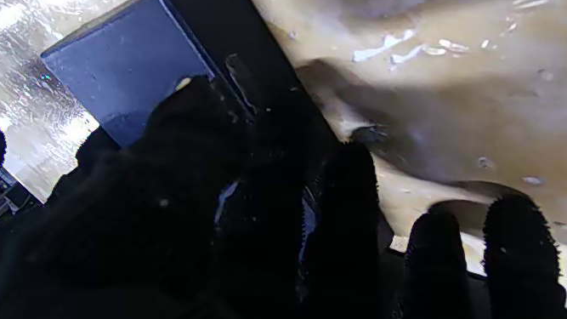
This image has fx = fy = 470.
- How far would I have to move to get from the surface at (332, 78) to the surface at (532, 120) in a straight line? Give it in cm. Roughly is fine.
- Approximately 6 cm
- Compared with the surface at (332, 78), is the surface at (532, 120) farther from the camera?
- No
- The surface at (32, 117): more than 30 cm from the lens or not?
- Yes
- how far is the surface at (446, 265) from the surface at (327, 92) in real life
Give it in cm. Roughly is fine.
- Approximately 6 cm
- What's the range from the camera to the surface at (327, 92)? Give it in cm. Roughly is fine.
- Approximately 15 cm
